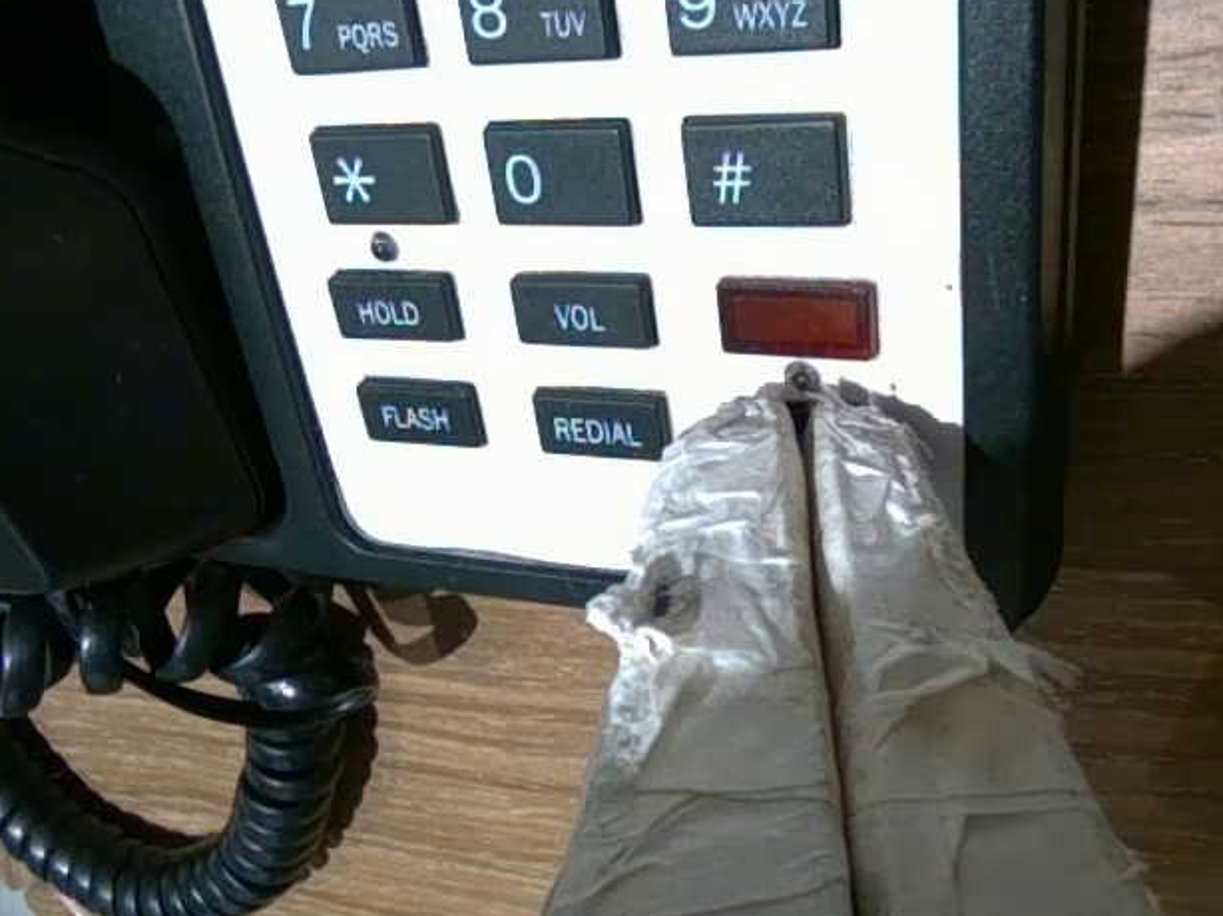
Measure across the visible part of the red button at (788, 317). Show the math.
Real span ≈ 1.4 cm
Endpoints: (719, 316), (876, 320)
Span in pixels = sqrt((876 - 719)^2 + (320 - 316)^2) = 157 px
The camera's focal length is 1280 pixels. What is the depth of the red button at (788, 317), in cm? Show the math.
Distance from the camera = focal length * real span / span in pixels = 1280 * 1.4 / 157 = 11.4 cm
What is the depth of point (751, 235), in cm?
11.2
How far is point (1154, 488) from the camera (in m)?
0.142
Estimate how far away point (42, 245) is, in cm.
12.5
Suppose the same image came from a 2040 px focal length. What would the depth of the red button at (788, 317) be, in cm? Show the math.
Distance from the camera = focal length * real span / span in pixels = 2040 * 1.4 / 157 = 18.2 cm
